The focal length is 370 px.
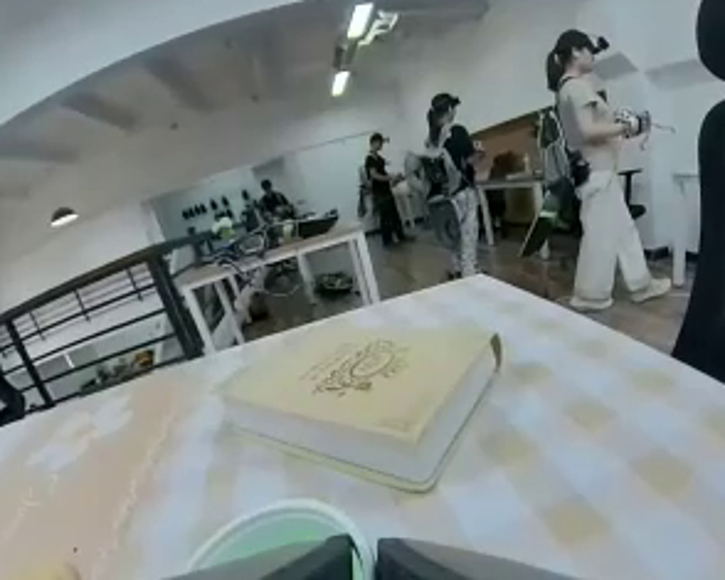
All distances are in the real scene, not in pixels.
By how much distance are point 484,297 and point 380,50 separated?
207.84 inches

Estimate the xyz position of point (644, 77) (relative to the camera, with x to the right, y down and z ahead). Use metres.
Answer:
(2.128, -1.716, 2.354)

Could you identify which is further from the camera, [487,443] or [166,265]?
[166,265]

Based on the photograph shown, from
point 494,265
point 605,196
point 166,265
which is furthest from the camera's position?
point 494,265

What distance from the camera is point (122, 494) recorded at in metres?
0.27

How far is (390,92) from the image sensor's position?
482.3cm

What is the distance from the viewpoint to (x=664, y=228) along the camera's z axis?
8.190 ft

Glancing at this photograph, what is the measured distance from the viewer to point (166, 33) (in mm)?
2061

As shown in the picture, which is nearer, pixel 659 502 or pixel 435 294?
pixel 659 502

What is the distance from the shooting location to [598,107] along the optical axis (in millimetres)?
1709

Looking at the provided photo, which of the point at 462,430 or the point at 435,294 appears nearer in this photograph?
the point at 462,430

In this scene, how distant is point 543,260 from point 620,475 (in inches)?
139.43

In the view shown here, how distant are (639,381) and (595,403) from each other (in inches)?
1.93

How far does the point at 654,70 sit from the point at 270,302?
428.3cm

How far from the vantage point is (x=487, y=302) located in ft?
1.60

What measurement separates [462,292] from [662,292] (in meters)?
2.26

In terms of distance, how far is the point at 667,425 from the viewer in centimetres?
19.6

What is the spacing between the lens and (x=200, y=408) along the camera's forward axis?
40.3 cm

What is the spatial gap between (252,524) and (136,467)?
28.3 centimetres

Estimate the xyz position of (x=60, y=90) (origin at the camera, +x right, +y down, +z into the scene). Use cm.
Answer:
(-196.0, -139.9, 199.4)

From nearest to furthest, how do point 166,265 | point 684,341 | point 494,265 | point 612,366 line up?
point 612,366 → point 684,341 → point 166,265 → point 494,265

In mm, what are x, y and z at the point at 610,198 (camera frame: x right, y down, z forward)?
(1353, -544, 1856)

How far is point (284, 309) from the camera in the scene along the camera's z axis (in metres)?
3.88
